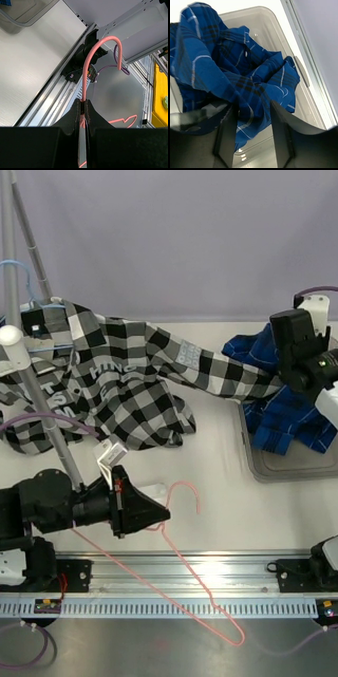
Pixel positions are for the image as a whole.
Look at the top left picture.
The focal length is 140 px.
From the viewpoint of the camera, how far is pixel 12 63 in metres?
0.396

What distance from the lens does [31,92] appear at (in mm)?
403

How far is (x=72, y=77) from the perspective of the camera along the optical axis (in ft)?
1.670

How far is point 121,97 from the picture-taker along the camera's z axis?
0.679 metres

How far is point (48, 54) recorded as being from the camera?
48.8cm

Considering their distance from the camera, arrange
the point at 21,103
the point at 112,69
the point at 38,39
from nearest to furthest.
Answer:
1. the point at 21,103
2. the point at 38,39
3. the point at 112,69

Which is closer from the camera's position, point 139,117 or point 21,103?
point 21,103

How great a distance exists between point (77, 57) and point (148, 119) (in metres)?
0.541

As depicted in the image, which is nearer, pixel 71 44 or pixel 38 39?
pixel 38 39

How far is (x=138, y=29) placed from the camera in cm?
36.9

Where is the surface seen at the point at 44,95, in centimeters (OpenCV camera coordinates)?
(-12.0, 3.6, 42.4)

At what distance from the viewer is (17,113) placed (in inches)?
14.17

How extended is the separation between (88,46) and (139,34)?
38.4cm

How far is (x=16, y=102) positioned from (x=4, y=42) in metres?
0.179

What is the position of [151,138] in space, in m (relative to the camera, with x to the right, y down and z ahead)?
(0.016, 0.013, 0.032)

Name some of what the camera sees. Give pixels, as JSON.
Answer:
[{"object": "bare pink hanger", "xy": [88, 58]}]

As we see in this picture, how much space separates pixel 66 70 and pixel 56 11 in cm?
27.3

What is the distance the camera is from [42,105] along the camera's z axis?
41.0 centimetres
